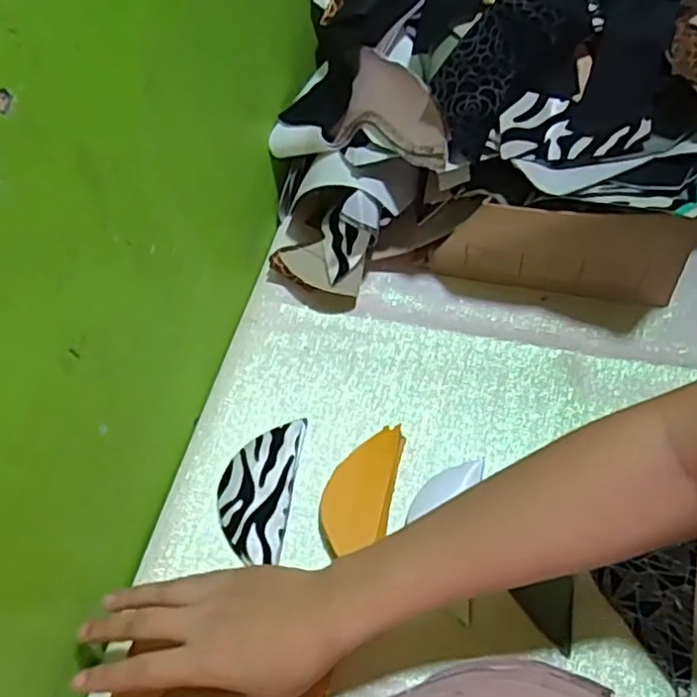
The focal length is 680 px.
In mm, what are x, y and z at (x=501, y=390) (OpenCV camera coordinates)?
(118, 32, 519)

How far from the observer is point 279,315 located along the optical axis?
0.57m

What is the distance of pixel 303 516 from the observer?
0.49m

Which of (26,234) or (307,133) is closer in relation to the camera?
(26,234)

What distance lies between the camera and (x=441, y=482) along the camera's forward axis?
48.8 cm

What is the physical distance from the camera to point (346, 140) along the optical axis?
535 mm

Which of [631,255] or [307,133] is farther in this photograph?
[307,133]

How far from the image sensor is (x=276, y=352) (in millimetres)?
557

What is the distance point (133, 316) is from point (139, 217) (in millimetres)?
61

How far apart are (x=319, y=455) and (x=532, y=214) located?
0.23 meters

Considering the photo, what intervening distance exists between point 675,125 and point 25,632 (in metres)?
0.54

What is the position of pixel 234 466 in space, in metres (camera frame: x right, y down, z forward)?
(-0.083, 0.086, 0.503)

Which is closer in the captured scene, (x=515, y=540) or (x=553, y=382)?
(x=515, y=540)

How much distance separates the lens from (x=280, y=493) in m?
0.49

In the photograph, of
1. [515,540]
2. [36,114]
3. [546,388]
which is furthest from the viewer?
[546,388]

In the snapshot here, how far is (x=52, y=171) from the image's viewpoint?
328 mm

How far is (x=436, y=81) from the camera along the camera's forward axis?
0.46 meters

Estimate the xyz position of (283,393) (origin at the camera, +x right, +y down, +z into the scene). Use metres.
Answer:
(-0.051, 0.035, 0.537)

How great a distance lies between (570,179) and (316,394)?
249mm

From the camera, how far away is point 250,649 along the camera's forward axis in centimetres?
37.6

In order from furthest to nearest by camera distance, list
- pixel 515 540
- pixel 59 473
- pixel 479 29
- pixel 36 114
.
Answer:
pixel 479 29 > pixel 59 473 > pixel 515 540 > pixel 36 114

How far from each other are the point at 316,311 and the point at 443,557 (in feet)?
0.87

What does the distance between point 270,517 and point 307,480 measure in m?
0.04
